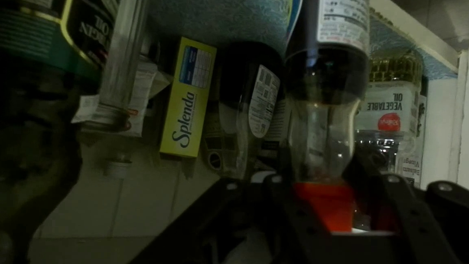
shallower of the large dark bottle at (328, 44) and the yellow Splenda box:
the large dark bottle
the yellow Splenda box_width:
44 mm
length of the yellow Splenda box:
144 mm
